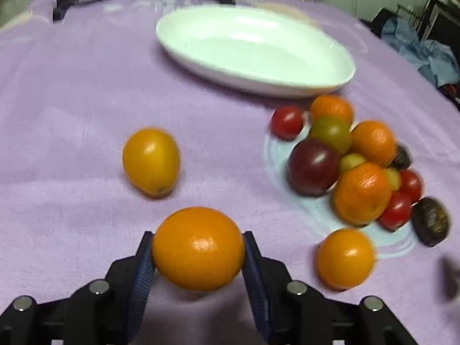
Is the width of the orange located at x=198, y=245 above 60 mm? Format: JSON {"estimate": false}
